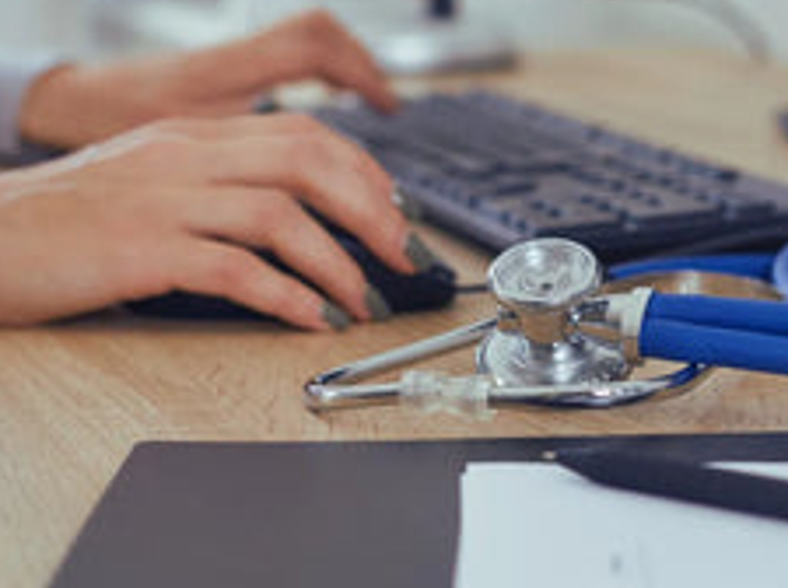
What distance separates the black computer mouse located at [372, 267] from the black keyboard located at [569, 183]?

About 147 millimeters apart.

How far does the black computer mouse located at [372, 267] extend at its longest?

I'd say 117 millimeters.

